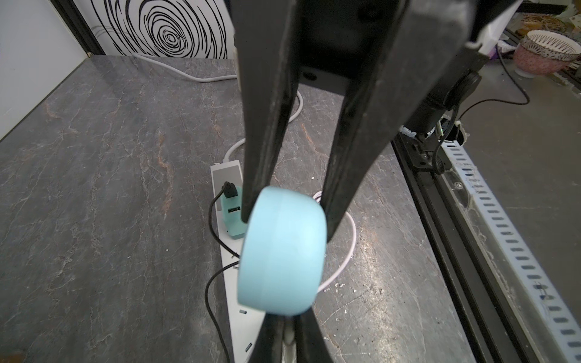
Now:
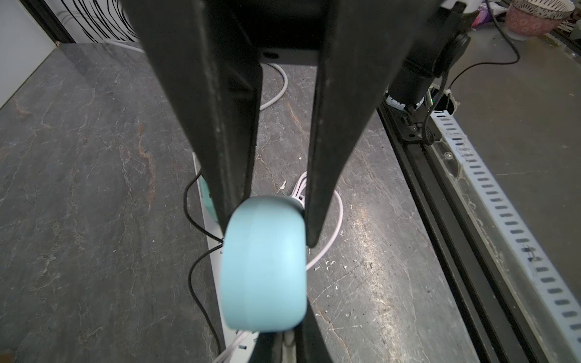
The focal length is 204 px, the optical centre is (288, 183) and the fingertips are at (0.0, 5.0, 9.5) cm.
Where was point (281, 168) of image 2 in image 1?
[293, 186]
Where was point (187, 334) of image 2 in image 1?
[195, 348]
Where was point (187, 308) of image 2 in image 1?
[196, 321]
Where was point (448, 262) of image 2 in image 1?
[458, 293]
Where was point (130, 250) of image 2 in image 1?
[144, 257]
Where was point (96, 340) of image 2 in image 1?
[105, 347]
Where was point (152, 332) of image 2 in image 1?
[161, 343]
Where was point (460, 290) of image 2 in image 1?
[470, 323]
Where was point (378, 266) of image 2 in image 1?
[388, 292]
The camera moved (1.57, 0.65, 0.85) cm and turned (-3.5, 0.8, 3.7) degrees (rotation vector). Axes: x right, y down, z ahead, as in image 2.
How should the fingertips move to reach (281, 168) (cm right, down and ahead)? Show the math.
Same point in image 1: (293, 186)
Lens distortion: small
With the camera's turn undone = (293, 186) rotated by (3.5, -0.8, -3.7) degrees = (290, 173)
Shift in x = 290 - 281 = 9 px, too small to triangulate
Depth ≈ 31.9 cm
Right of the camera = (x - centre x) · depth / focal length = (281 - 288) · 31.9 / 204 = -1.1 cm
Down from the camera = (y - centre y) · depth / focal length = (168 - 183) · 31.9 / 204 = -2.3 cm
Offset = (right, down, depth) - fingertips = (-1.1, -2.3, 31.9) - (0.0, 5.0, 9.5) = (-1.1, -7.3, 22.4) cm
Between the fingers? no
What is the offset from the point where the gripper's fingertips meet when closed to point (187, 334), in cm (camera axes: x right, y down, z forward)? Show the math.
Same point in image 1: (195, 348)
Lens distortion: small
With the camera's turn undone = (195, 348) rotated by (3.5, -0.8, -3.7) degrees = (206, 335)
Shift in x = 206 - 187 = 19 px
Pixels from centre = 206 - 288 = -82 px
Depth = (focal length · move right - pixels from centre · move ahead) / shift = (204 · 1.57 - (-82) · 0.85) / 19 = (320.28 - (-69.7)) / 19 = 389.98 / 19 = 20.5 cm
Right of the camera ≈ -10.2 cm
Down from the camera ≈ 14.2 cm
Offset = (right, down, depth) - fingertips = (-10.2, 14.2, 20.5) - (0.0, 5.0, 9.5) = (-10.2, 9.2, 11.0) cm
Between the fingers? no
